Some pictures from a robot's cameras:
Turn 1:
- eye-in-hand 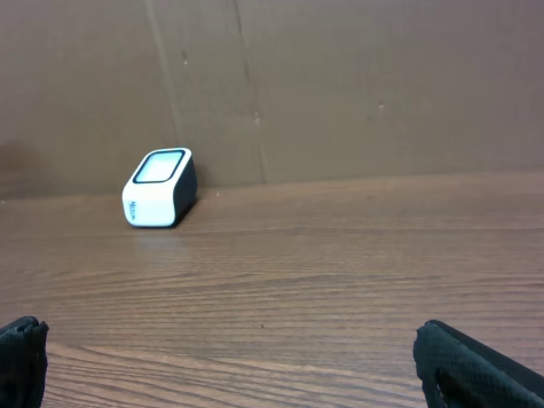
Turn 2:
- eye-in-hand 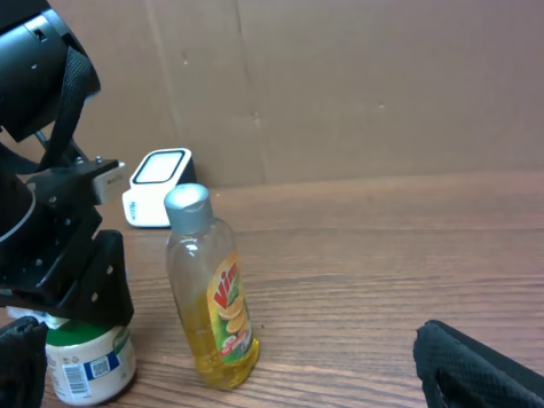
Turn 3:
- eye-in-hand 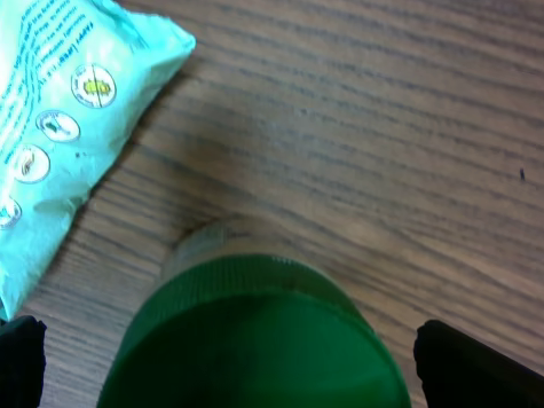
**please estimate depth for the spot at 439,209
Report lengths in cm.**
16.5 centimetres

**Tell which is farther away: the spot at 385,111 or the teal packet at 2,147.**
the spot at 385,111

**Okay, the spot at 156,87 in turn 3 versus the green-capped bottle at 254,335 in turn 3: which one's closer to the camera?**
the green-capped bottle at 254,335 in turn 3

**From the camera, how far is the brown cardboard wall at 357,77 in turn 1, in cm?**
55.0 centimetres

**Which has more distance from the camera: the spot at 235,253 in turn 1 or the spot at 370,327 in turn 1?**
the spot at 235,253 in turn 1

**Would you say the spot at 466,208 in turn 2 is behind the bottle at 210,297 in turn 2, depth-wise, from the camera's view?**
yes

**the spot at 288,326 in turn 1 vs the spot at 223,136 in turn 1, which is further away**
the spot at 223,136 in turn 1

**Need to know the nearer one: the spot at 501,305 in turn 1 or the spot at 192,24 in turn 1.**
the spot at 501,305 in turn 1

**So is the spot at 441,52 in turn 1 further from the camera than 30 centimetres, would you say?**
yes

